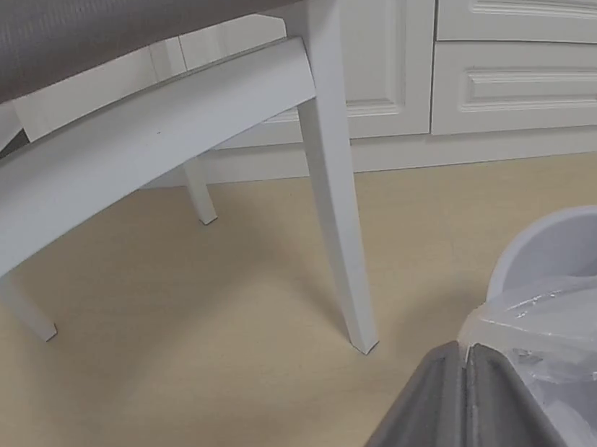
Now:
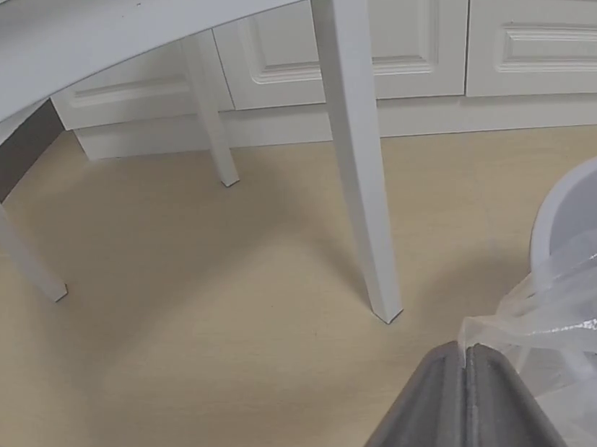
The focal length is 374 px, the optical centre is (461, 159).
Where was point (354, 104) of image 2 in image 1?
[335, 180]
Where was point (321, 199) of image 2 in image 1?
[297, 236]
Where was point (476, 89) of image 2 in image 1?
[440, 128]
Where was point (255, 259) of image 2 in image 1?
[239, 296]
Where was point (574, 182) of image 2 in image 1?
[523, 242]
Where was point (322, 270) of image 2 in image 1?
[302, 306]
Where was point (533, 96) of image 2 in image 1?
[494, 133]
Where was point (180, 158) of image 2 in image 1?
[157, 195]
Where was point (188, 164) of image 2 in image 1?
[165, 201]
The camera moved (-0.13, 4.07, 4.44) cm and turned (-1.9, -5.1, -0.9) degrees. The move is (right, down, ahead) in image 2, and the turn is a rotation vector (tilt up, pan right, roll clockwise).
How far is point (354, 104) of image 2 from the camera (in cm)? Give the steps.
Match in image 1: (335, 180)
Lens distortion: small
Corrected for the turn = (335, 180) rotated by (1.9, 5.1, 0.9) degrees = (371, 166)
Disparity in y = 166 - 104 = 62 px
Pixels from centre = 166 - 159 = 7 px
Depth = (focal length * move down - pixels from centre * move ahead) / disparity = (374 * 4.07 - 7 * 4.44) / 62 = (1522.18 - 31.08) / 62 = 1491.1 / 62 = 24.0 cm
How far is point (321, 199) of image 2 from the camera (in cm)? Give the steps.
Match in image 1: (297, 236)
Lens distortion: too large to triangulate
Depth by eye: about 54.7 cm
